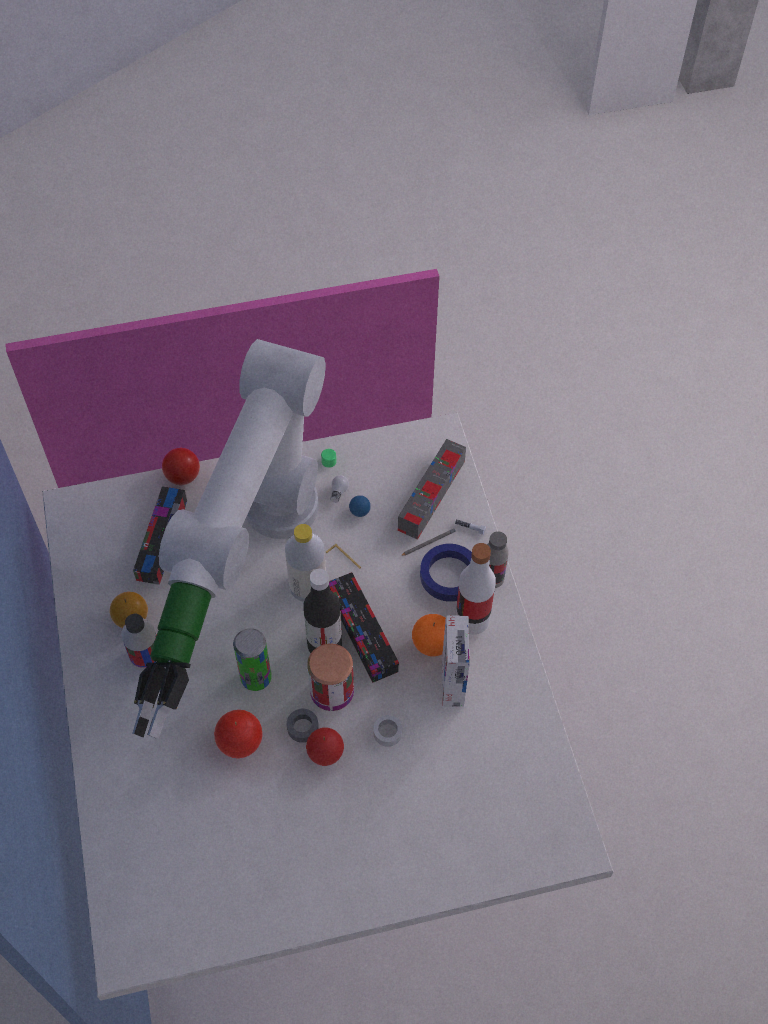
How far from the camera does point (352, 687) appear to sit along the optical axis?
6.850ft

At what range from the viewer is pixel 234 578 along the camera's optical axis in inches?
81.13

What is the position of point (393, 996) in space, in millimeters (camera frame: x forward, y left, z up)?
(2713, -20, -1045)

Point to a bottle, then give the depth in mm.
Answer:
(477,590), 2066 mm

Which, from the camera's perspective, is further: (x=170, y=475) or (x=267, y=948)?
(x=170, y=475)

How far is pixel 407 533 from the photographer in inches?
90.29

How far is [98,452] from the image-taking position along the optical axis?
103.25 inches

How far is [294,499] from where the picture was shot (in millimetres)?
2195

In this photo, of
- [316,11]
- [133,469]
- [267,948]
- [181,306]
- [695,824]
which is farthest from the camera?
[316,11]

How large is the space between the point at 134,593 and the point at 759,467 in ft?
6.501

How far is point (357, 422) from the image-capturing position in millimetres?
2748

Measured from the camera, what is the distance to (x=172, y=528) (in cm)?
201.2

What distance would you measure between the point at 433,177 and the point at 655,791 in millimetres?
2141

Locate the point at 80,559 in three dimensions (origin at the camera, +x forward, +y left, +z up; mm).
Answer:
(2269, 547, -86)

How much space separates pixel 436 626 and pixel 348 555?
24.3cm

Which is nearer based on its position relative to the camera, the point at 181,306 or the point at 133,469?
the point at 133,469

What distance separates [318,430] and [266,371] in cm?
69.0

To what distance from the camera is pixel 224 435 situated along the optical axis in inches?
105.32
